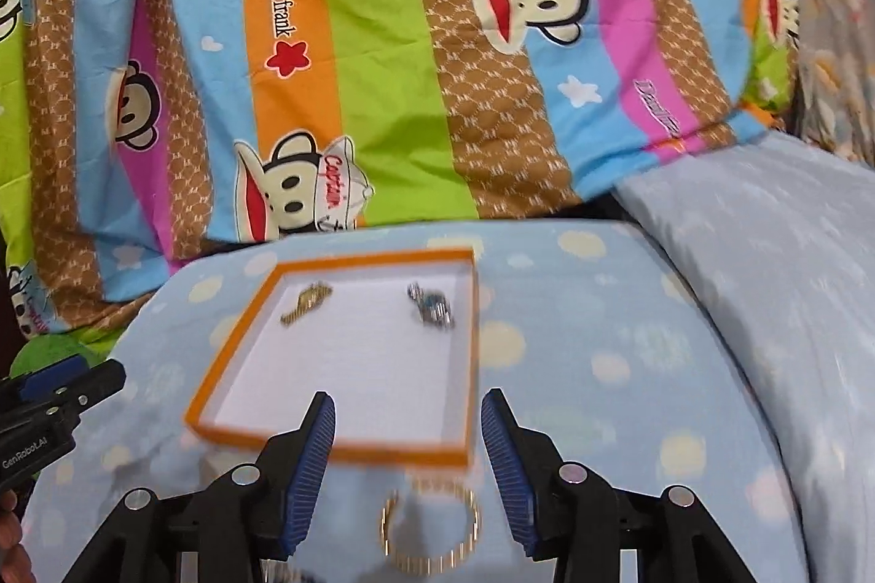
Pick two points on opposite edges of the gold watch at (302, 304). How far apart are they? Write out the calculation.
Real span ≈ 6.0 cm
Opposite edges: (280, 320), (329, 286)
Span in the image = √((329 − 280)² + (320 − 286)²) = 60 px
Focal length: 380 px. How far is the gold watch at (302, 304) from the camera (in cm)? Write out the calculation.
Depth = focal length × real span / span in the image = 380 × 6.0 / 60 = 38.0 cm
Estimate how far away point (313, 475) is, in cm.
9.1
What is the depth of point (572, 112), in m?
0.452
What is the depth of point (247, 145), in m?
0.487
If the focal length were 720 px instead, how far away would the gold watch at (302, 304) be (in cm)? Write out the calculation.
Depth = focal length × real span / span in the image = 720 × 6.0 / 60 = 72.0 cm
